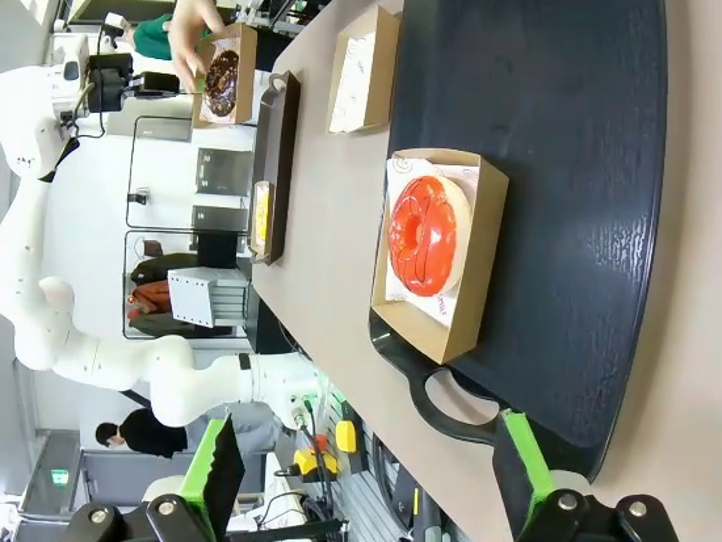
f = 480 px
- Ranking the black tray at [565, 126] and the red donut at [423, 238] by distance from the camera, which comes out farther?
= red donut
